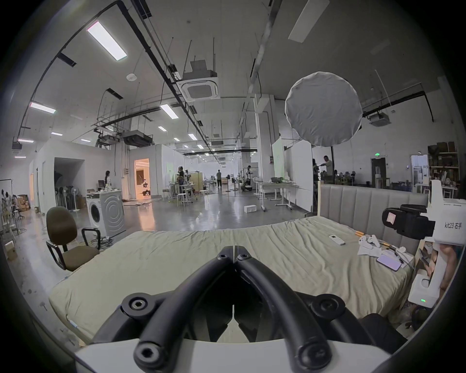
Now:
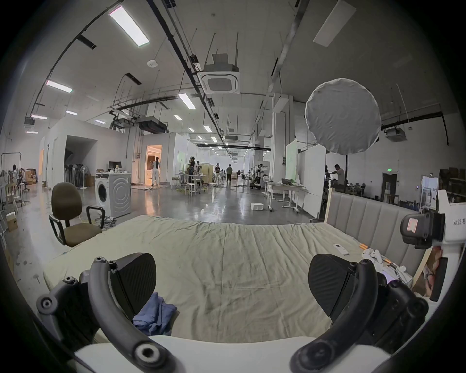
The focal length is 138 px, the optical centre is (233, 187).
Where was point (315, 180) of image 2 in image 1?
[304, 175]
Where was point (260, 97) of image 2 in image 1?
[241, 99]
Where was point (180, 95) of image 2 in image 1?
[162, 106]
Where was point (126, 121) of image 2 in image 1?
[111, 138]
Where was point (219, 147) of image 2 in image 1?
[206, 154]
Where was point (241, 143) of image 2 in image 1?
[227, 147]
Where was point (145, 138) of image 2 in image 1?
[131, 152]
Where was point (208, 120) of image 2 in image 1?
[192, 128]
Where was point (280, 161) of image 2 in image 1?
[268, 160]
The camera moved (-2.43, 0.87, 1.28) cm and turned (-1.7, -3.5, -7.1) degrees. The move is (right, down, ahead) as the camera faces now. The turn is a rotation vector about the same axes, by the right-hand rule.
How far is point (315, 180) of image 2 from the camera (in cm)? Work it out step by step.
Same point in image 1: (304, 175)
Lens distortion: too large to triangulate
Estimated depth ≈ 298.5 cm
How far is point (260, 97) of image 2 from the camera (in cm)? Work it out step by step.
Same point in image 1: (241, 99)
Lens distortion: too large to triangulate
Estimated depth ≈ 615.0 cm
